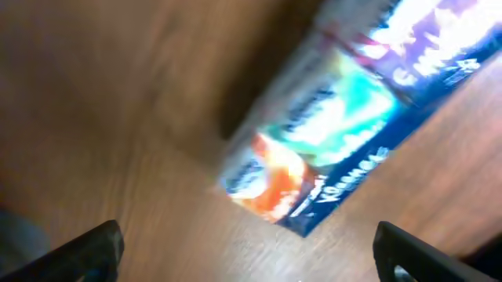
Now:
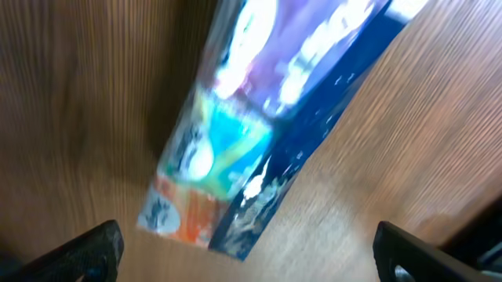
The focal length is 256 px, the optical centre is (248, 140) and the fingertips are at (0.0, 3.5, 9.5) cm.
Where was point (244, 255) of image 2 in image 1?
[306, 233]
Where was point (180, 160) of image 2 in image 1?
[294, 119]
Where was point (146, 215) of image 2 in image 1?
[227, 177]
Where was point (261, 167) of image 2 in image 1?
[377, 134]
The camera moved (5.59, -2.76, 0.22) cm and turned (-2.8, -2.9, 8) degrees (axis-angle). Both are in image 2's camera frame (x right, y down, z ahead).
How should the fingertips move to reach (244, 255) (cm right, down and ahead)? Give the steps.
Match in image 1: (306, 233)
Lens distortion: small
With the camera's turn undone = (306, 233) rotated by (2.8, 2.9, -8) degrees = (330, 211)
Disparity in x = 330 - 244 = 86 px
Pixels from centre = 330 - 248 = 82 px
Depth = (focal length * move right - pixels from centre * move ahead) / disparity = (256 * 5.59 - 82 * 0.22) / 86 = (1431.04 - 18.04) / 86 = 1413 / 86 = 16.4 cm
Right of the camera = (x - centre x) * depth / focal length = (244 - 248) * 16.4 / 256 = -0.3 cm
Down from the camera = (y - centre y) * depth / focal length = (255 - 140) * 16.4 / 256 = 7.4 cm
Offset = (right, down, depth) - fingertips = (-0.3, 7.4, 16.4) - (0.0, 3.5, 9.5) = (-0.3, 3.9, 6.9) cm
Between the fingers? no
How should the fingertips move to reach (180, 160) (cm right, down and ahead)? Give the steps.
Match in image 1: (294, 119)
Lens distortion: small
With the camera's turn undone = (294, 119) rotated by (2.8, 2.9, -8) degrees = (303, 99)
Disparity in x = 303 - 180 = 123 px
Pixels from centre = 303 - 248 = 55 px
Depth = (focal length * move right - pixels from centre * move ahead) / disparity = (256 * 5.59 - 55 * 0.22) / 123 = (1431.04 - 12.1) / 123 = 1418.94 / 123 = 11.5 cm
Right of the camera = (x - centre x) * depth / focal length = (180 - 248) * 11.5 / 256 = -3.1 cm
Down from the camera = (y - centre y) * depth / focal length = (160 - 140) * 11.5 / 256 = 0.9 cm
Offset = (right, down, depth) - fingertips = (-3.1, 0.9, 11.5) - (0.0, 3.5, 9.5) = (-3.1, -2.6, 2.0) cm
Between the fingers? no
